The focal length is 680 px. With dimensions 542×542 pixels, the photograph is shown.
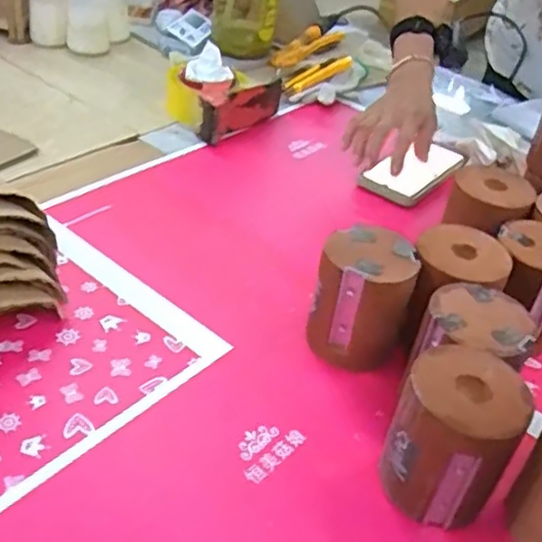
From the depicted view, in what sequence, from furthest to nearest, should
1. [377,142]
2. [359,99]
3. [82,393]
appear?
1. [359,99]
2. [377,142]
3. [82,393]

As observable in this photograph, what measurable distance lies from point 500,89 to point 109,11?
0.630m

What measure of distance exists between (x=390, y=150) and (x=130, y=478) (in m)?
0.495

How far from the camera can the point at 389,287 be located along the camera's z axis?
0.532 m

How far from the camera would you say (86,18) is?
1.015 m

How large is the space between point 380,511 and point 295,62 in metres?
0.768

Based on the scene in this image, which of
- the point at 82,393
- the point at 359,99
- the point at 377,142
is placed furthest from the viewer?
the point at 359,99

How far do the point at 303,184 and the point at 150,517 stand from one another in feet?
1.627

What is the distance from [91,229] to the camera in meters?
0.711

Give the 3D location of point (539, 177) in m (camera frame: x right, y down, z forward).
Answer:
(0.274, -0.096, 0.691)

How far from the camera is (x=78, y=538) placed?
437 mm

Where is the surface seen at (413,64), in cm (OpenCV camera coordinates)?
(17.9, -25.9, 85.0)

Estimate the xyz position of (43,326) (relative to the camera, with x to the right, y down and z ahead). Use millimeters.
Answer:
(-193, 47, 574)

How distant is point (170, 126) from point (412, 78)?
0.313m

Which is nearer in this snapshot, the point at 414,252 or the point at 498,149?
the point at 414,252

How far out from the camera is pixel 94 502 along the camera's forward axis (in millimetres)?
454

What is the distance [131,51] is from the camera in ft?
3.493

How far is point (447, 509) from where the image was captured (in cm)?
46.1

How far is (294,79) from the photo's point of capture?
101.0 centimetres

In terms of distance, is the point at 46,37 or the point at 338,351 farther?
the point at 46,37

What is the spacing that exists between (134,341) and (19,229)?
0.426 feet

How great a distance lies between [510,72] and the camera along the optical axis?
1058 millimetres

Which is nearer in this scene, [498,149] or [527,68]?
[498,149]
